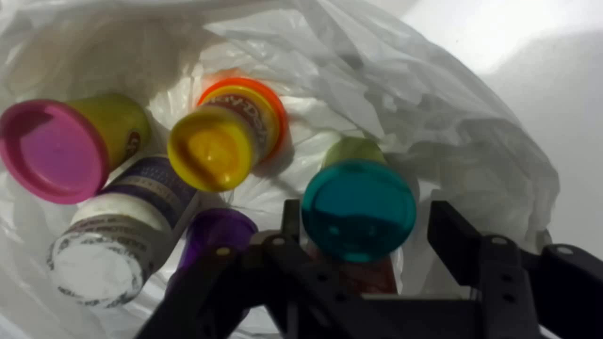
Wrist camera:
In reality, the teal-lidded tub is 5 cm wide.
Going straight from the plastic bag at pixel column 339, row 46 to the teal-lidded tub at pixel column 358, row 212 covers 7 cm.
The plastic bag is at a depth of 13 cm.
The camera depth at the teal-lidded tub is 15 cm.
